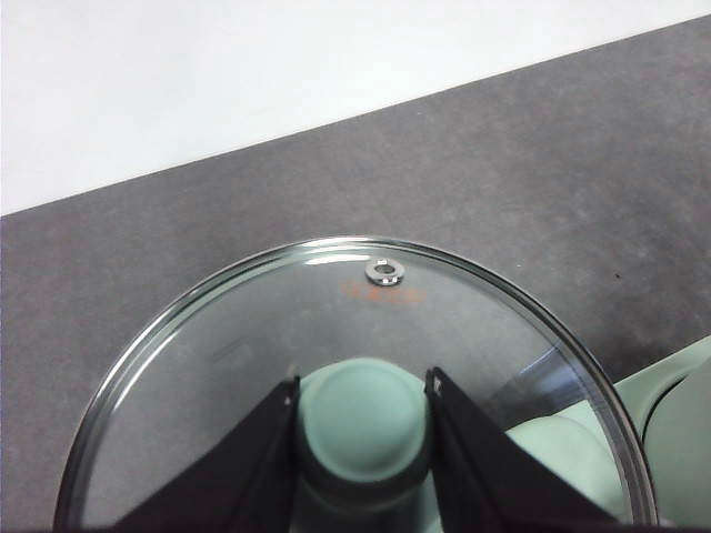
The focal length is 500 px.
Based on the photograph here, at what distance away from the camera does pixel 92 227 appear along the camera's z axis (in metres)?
0.461

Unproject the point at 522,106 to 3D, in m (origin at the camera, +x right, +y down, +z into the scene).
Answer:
(0.181, -0.184, 0.578)

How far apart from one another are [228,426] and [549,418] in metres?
0.099

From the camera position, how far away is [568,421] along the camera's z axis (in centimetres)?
15.8

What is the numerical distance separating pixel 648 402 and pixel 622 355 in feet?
0.305

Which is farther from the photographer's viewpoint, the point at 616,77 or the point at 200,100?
the point at 616,77

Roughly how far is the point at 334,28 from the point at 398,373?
0.432m

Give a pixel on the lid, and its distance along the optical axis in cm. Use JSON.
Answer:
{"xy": [222, 368], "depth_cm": 15.9}

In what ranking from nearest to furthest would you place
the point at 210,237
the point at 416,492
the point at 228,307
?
the point at 416,492
the point at 228,307
the point at 210,237

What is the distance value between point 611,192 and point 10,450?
55.1cm

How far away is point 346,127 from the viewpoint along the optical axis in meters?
0.552

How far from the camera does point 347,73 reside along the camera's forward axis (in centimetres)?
51.3

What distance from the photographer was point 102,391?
0.152 metres

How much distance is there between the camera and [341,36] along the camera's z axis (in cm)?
47.6

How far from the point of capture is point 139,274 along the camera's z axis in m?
0.433

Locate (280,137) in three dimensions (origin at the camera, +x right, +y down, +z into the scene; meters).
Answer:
(-0.089, -0.139, 0.539)

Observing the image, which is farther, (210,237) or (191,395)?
(210,237)

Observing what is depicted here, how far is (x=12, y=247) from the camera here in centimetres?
44.6
